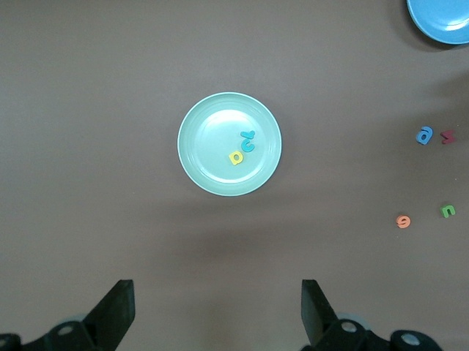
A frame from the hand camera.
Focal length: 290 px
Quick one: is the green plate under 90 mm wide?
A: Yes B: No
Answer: B: No
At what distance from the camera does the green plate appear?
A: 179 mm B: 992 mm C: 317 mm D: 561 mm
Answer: D: 561 mm
